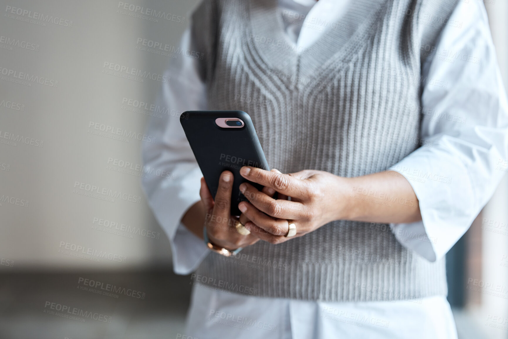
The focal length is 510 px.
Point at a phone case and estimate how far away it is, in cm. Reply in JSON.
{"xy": [223, 148], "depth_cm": 59.8}
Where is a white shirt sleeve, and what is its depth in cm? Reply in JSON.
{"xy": [177, 160], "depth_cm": 78.9}
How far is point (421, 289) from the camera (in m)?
0.658
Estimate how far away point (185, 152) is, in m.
0.792
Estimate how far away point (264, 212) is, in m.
0.589
